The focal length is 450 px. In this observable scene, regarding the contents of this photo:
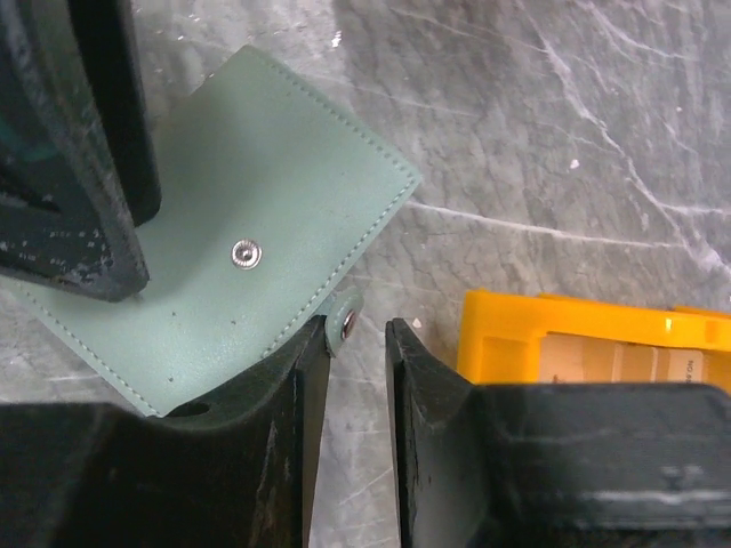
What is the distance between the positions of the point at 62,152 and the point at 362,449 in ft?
0.508

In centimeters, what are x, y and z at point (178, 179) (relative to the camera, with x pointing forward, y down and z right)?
(13.3, -2.7, -5.8)

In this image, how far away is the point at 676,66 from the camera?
9.04 inches

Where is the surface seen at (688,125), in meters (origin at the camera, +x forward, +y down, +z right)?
(0.236, -0.077, 0.167)

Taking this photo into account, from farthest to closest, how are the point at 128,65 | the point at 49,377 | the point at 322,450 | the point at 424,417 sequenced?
1. the point at 322,450
2. the point at 49,377
3. the point at 128,65
4. the point at 424,417

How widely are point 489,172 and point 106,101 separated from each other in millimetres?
149

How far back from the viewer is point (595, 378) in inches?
7.82

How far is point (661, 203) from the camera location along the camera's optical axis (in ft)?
0.765

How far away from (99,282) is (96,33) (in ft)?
0.169

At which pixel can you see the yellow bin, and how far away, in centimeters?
(503, 337), 15.7 centimeters

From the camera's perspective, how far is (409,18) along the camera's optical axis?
0.179m

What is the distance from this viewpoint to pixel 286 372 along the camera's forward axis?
9.6cm

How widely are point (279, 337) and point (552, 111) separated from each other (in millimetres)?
163

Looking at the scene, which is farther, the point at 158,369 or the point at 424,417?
the point at 158,369

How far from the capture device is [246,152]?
134 mm

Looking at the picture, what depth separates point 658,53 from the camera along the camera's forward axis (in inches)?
8.86

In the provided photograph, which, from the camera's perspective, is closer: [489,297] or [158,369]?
[158,369]

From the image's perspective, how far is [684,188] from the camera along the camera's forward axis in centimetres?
23.8
